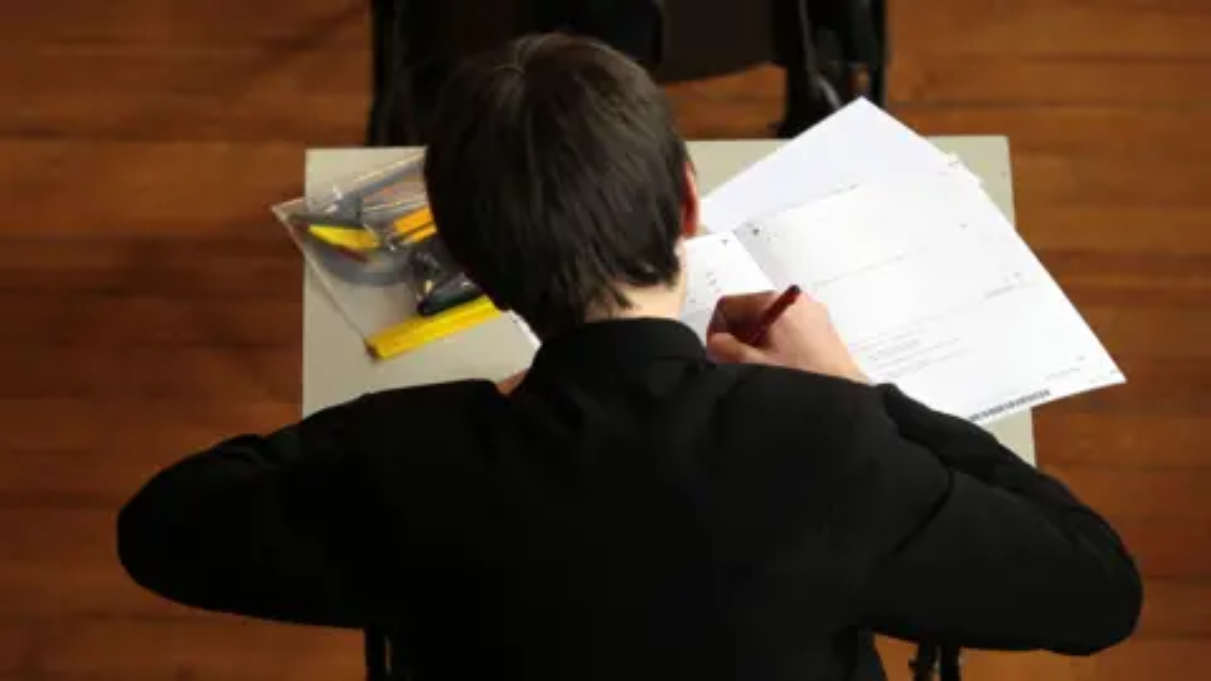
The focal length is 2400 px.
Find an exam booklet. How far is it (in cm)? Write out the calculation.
Pixel: (917, 291)
Edge pixels: (695, 240), (1118, 372)
Apparent size = sqrt((1118 - 695)**2 + (372 - 240)**2) = 443 px
Physical size ~ 36.5 cm
Depth = focal length * physical size / apparent size = 2400 * 36.5 / 443 = 197.7 cm
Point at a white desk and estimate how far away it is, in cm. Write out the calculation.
Pixel: (500, 334)
Edge pixels: (304, 334), (1010, 213)
Apparent size = sqrt((1010 - 304)**2 + (334 - 213)**2) = 716 px
Physical size ~ 60.2 cm
Depth = focal length * physical size / apparent size = 2400 * 60.2 / 716 = 201.8 cm
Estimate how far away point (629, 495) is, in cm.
154.8
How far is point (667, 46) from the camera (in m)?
2.43
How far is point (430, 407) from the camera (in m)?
1.61
